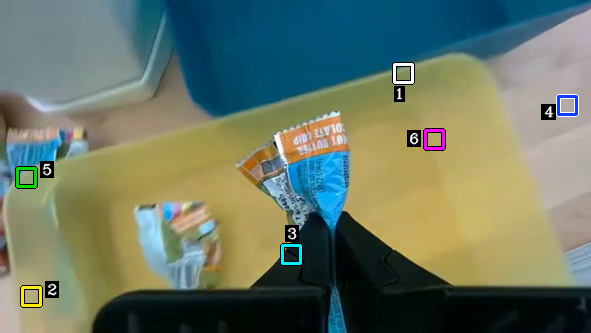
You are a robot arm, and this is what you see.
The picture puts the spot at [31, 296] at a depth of 0.13 metres.
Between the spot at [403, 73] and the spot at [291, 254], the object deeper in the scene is the spot at [403, 73].
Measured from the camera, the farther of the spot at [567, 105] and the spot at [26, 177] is the spot at [567, 105].
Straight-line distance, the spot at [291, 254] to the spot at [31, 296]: 0.13 metres.
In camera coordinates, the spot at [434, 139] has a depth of 0.22 metres.
